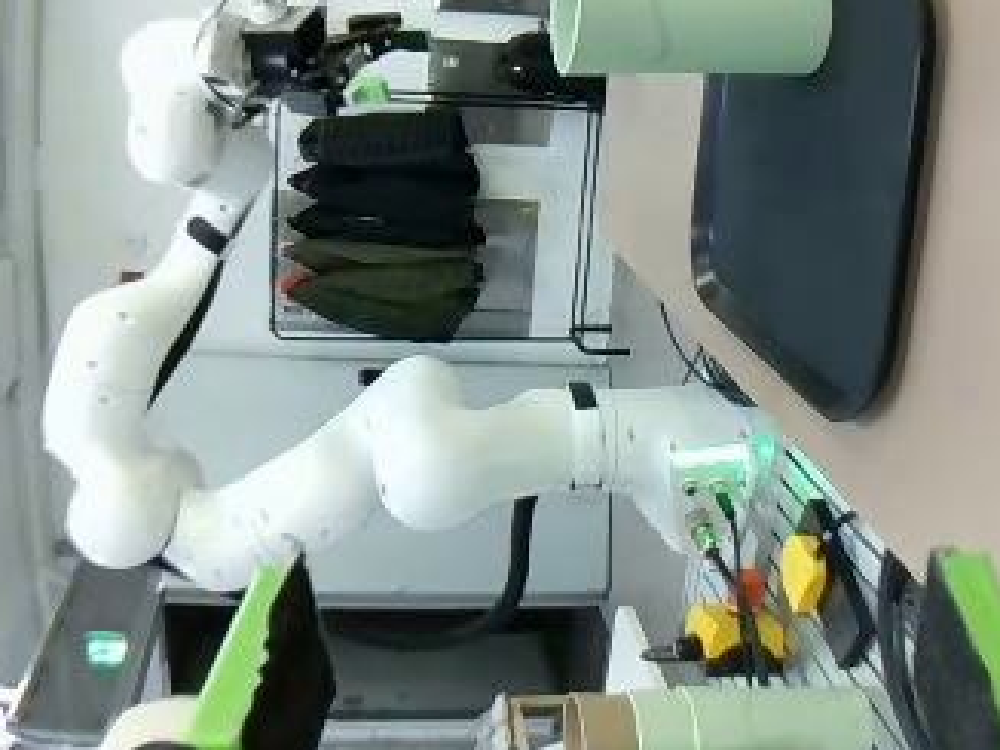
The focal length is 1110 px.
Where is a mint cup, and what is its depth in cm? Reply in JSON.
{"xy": [637, 7], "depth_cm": 60.4}
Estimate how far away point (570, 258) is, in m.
4.604
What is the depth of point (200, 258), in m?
1.048
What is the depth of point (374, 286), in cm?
430.9
